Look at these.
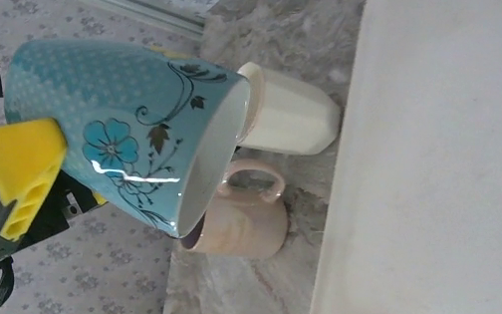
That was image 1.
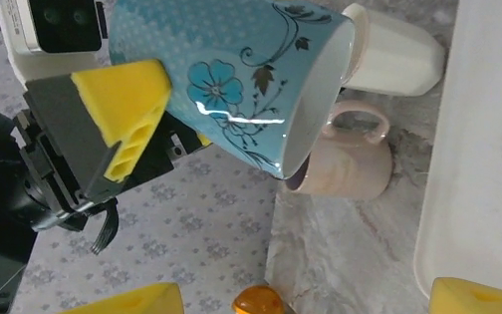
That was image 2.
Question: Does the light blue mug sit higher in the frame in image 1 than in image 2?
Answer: No

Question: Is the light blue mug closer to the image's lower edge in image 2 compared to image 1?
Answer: No

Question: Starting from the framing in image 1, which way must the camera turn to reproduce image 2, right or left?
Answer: Left

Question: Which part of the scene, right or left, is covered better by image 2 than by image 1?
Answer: Left

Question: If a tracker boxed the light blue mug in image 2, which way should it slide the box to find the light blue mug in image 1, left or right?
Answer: Left

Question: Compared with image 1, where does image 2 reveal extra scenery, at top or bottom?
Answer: Bottom

